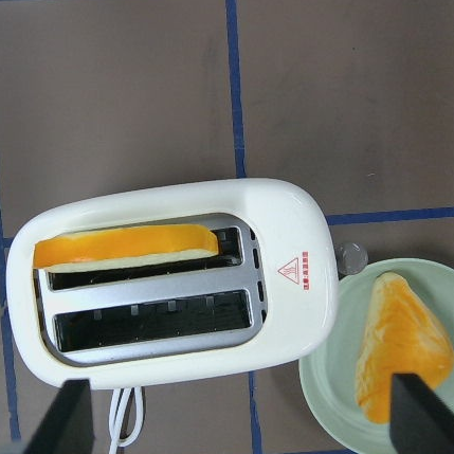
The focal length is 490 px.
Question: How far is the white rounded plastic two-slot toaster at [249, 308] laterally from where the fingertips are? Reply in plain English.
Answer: Seen from the wrist camera, the white rounded plastic two-slot toaster is offset from the fingertips by 0.020 m to the right.

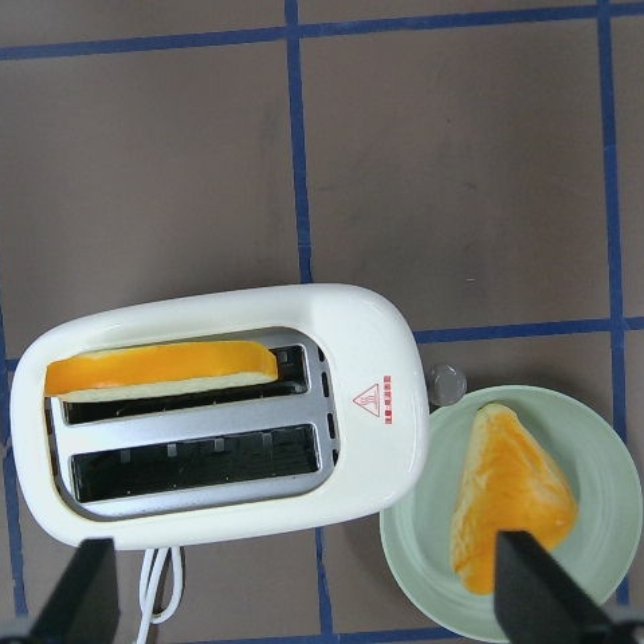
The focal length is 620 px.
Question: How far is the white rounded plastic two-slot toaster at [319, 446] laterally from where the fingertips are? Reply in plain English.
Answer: Seen from the wrist camera, the white rounded plastic two-slot toaster is offset from the fingertips by 0.022 m to the right.

